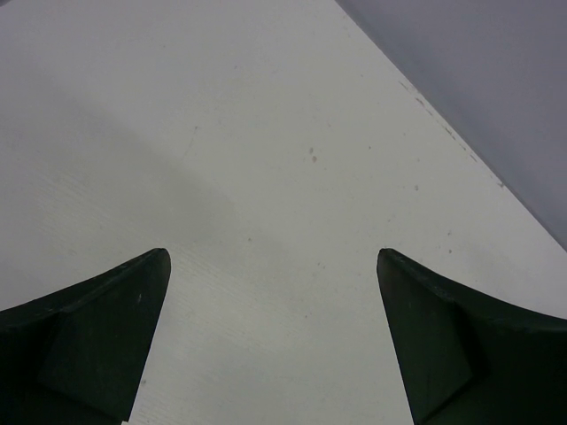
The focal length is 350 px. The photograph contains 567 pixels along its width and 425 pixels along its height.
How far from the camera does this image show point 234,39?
1.295 feet

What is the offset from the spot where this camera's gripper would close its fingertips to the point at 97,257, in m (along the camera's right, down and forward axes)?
(-0.148, 0.010, 0.131)

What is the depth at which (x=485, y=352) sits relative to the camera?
0.209 ft

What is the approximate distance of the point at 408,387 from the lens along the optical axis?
11.1cm

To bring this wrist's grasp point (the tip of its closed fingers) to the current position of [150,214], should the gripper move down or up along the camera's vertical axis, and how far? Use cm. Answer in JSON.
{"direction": "up", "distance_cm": 2.5}

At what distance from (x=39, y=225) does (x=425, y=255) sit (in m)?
0.44

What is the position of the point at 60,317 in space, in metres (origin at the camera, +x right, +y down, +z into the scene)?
(-0.056, 0.025, 0.083)

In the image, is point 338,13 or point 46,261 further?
point 338,13

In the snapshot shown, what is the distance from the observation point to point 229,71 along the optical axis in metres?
0.38

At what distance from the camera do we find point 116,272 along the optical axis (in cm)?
11.6

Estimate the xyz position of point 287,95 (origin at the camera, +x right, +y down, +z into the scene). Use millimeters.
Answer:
(-2, -145, 416)

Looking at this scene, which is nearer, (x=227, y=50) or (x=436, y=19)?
(x=227, y=50)

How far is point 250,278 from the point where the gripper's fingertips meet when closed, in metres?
0.20

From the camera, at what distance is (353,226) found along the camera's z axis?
42.4 centimetres

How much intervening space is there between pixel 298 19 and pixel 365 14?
0.432 ft

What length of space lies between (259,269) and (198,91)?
0.638 ft

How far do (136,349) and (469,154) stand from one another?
0.61 metres

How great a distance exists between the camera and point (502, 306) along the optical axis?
0.08 m

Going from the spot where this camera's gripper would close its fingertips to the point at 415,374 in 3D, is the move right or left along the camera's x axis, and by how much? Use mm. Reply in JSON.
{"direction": "right", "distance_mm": 47}

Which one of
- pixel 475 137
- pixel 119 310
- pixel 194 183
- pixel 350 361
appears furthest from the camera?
pixel 475 137

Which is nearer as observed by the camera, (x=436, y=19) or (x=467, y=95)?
(x=436, y=19)

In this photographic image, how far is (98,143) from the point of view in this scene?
0.30m

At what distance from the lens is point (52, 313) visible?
82 mm

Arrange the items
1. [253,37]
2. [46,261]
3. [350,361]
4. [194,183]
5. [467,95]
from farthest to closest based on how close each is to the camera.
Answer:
[467,95] > [253,37] > [350,361] > [194,183] > [46,261]

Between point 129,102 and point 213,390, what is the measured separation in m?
0.27

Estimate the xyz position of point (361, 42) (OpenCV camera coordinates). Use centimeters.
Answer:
(10.7, -25.6, 50.9)

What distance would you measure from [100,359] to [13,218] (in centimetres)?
22.3
